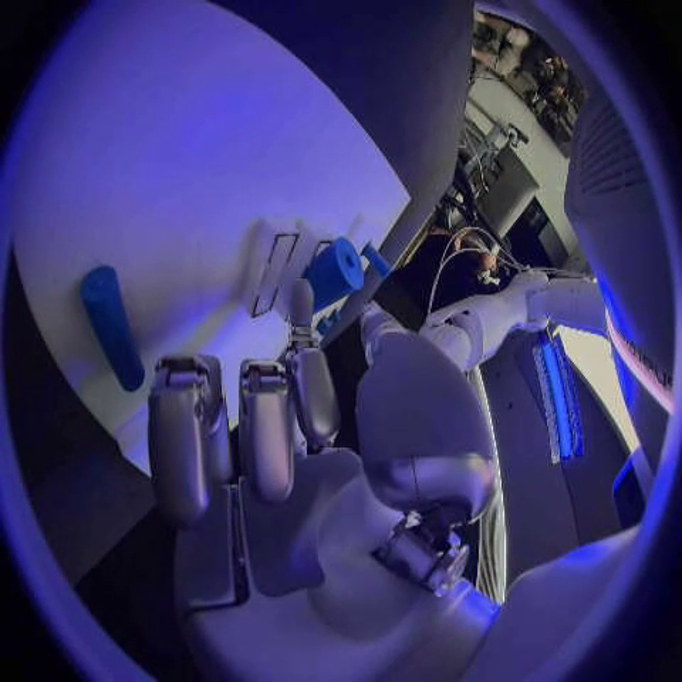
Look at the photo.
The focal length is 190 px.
- point [216, 301] distance from lens (centimeters): 10.2
- point [164, 328] or the blue cylinder near [336, 272] nearer camera: point [164, 328]
- dist the blue cylinder near [336, 272] to point [216, 301] (centimeters): 7.8
- point [422, 144] depth from viewpoint (centimeters): 17.1
- depth reading for point [321, 195] (centimeters): 11.6
- point [232, 253] z distance from camera (centimeters): 9.1
